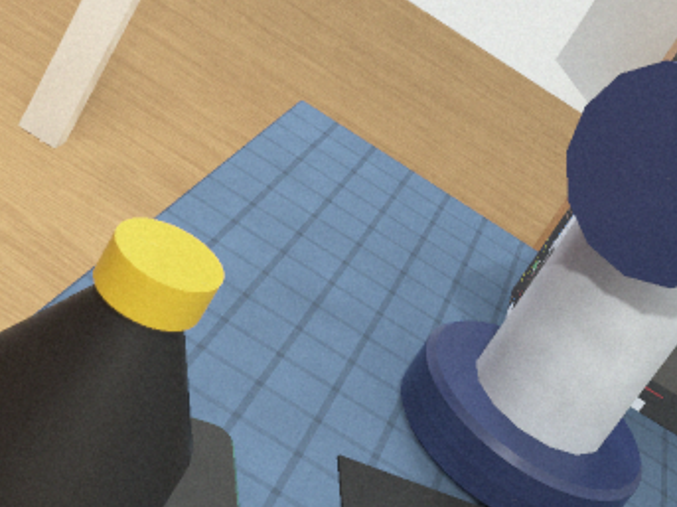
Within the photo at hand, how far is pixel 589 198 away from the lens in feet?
1.992

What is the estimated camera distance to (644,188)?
0.590m

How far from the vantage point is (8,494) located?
0.332 metres

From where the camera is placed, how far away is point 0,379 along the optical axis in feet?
1.102

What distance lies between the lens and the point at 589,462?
2.195 ft

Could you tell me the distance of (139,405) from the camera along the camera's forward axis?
33.5 centimetres
